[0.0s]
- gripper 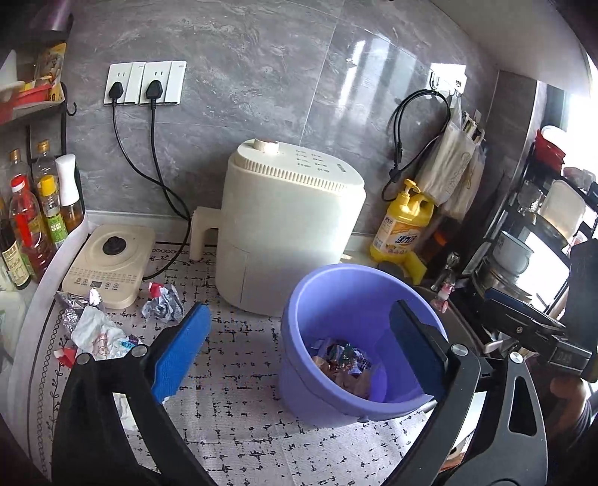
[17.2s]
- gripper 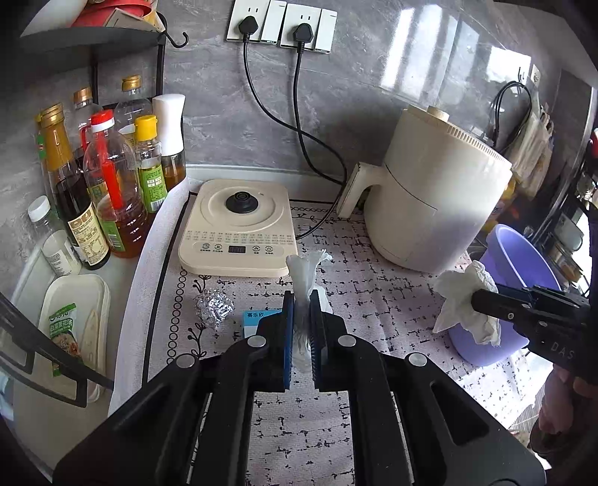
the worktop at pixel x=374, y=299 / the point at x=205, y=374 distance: 0.300 m
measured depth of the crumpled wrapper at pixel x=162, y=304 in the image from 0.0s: 0.286 m
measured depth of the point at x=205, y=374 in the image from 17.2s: 0.064 m
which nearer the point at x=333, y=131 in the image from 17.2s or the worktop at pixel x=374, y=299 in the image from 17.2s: the worktop at pixel x=374, y=299 in the image from 17.2s
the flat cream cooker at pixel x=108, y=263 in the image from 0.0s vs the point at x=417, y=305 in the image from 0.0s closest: the point at x=417, y=305 in the image from 0.0s
